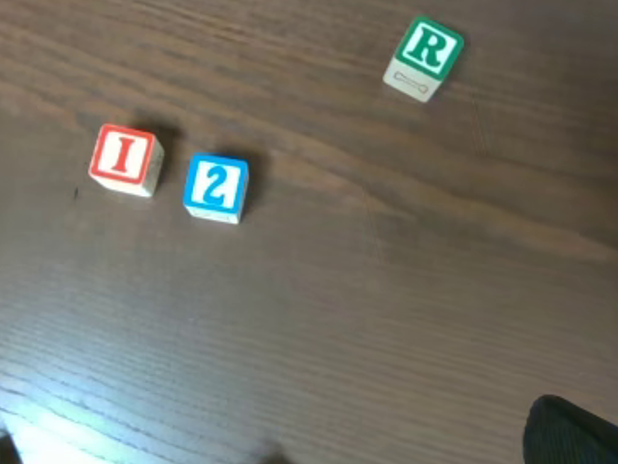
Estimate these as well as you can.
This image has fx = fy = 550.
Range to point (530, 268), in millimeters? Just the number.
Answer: 324
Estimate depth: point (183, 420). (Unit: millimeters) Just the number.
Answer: 297
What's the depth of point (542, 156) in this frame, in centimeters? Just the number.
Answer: 33.5
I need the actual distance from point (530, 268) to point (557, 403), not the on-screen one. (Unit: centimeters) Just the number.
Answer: 24.7
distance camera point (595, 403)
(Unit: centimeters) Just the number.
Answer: 31.5
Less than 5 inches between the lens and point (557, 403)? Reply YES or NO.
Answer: YES
